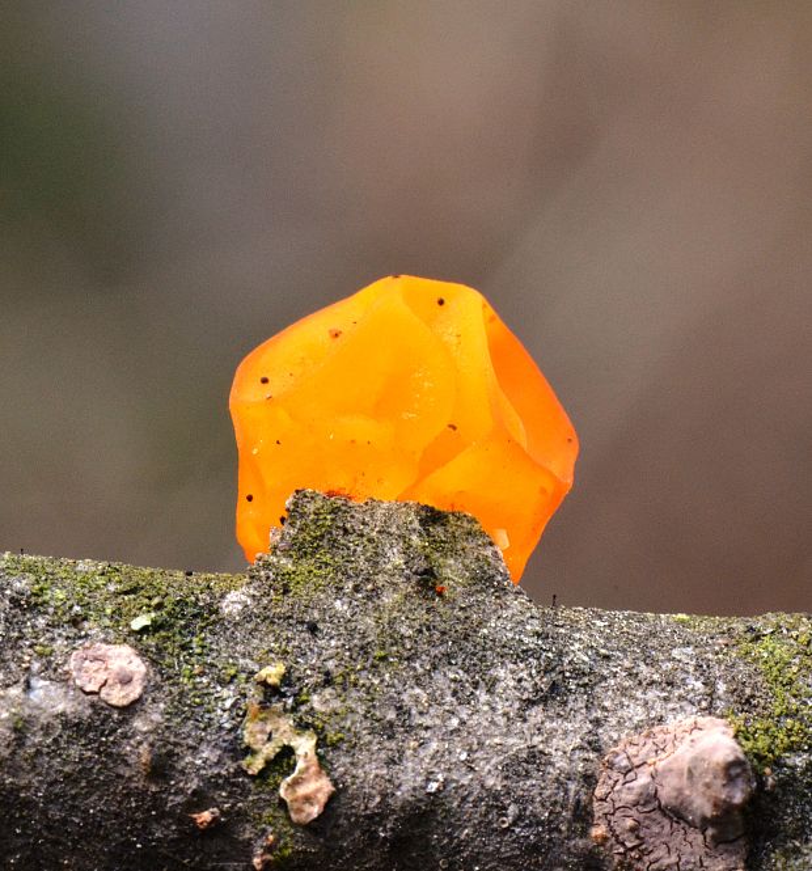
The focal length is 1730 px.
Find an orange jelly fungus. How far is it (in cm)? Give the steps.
Location: (402, 414)
Edges: (232, 396), (572, 432)
Size in pixels = √((572 - 232)² + (432 - 396)²) = 342 px
Physical size ≈ 2.2 cm
Distance from the camera = focal length · physical size / size in pixels = 1730 · 2.2 / 342 = 11.1 cm
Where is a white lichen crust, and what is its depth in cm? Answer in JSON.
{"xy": [675, 799], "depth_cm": 9.3}
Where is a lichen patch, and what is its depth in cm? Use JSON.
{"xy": [308, 765], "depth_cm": 9.3}
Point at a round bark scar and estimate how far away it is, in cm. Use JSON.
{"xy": [109, 672], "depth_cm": 9.3}
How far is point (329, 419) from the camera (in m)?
0.11
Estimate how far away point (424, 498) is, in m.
0.11
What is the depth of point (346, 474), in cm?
11.1
